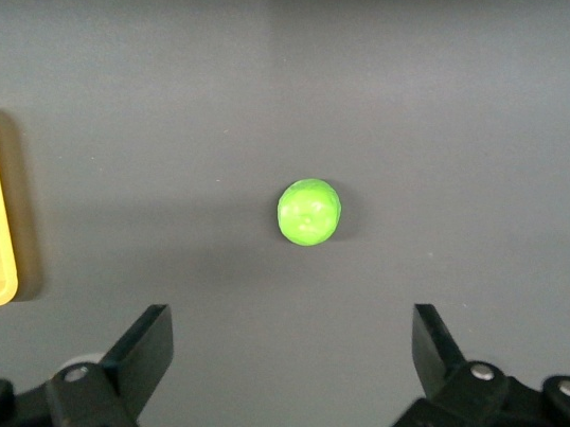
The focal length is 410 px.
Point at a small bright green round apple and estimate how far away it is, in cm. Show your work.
Position in the image: (308, 212)
Edges: (309, 178), (309, 246)
Apparent size = 246 - 178 = 68 px
Real size ≈ 7.9 cm
Depth = focal length · real size / apparent size = 410 · 7.9 / 68 = 47.6 cm
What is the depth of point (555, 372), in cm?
56.5
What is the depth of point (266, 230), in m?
0.541
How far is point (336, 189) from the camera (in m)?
0.527
